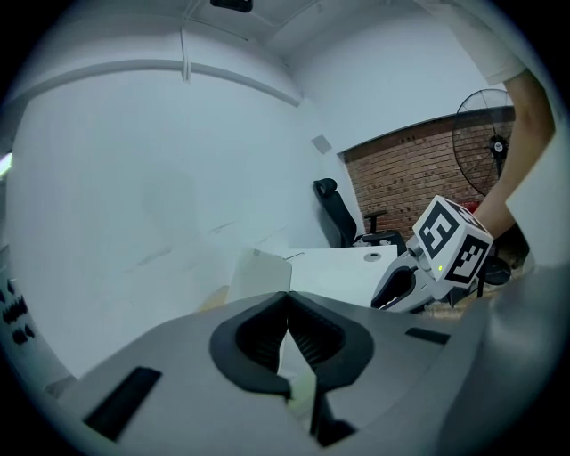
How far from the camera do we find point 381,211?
1.26 m

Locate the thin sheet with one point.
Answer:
(299, 366)

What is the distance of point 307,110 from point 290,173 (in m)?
1.12

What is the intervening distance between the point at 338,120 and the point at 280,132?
2.730ft

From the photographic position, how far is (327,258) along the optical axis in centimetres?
62.2

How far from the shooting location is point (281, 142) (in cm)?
102.3

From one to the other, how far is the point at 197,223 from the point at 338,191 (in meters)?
1.40

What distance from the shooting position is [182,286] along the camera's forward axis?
458 millimetres

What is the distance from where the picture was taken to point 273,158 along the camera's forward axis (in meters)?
0.94

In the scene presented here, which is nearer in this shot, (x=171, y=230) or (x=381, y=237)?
(x=171, y=230)

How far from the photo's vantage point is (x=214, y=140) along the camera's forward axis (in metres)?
0.63

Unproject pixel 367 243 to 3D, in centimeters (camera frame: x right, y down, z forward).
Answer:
(67.4, 14.1, 100.3)

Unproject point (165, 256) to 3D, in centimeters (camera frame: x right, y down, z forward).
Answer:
(-49.2, 12.1, 43.4)

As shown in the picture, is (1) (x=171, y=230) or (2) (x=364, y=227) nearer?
(1) (x=171, y=230)

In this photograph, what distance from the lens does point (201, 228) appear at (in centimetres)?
55.7

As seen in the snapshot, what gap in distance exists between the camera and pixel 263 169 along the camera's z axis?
33.52 inches

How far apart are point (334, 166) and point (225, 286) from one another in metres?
1.61

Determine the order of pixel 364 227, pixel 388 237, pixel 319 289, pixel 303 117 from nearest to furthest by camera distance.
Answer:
pixel 319 289 → pixel 388 237 → pixel 303 117 → pixel 364 227
